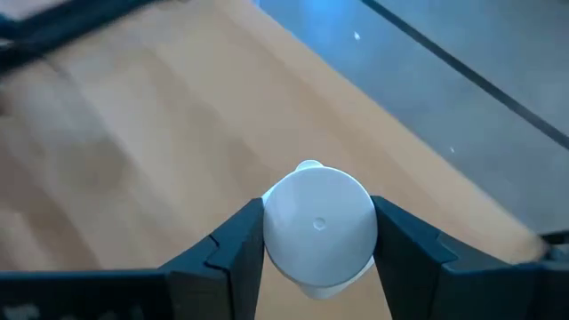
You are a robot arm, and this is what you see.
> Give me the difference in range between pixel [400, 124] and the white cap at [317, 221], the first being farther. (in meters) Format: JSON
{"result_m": 0.166}
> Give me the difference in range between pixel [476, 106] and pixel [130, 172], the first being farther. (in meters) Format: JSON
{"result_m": 1.103}
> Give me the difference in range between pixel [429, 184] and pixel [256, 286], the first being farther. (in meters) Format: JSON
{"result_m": 0.146}
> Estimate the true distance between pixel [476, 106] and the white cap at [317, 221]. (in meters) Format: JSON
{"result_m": 1.720}
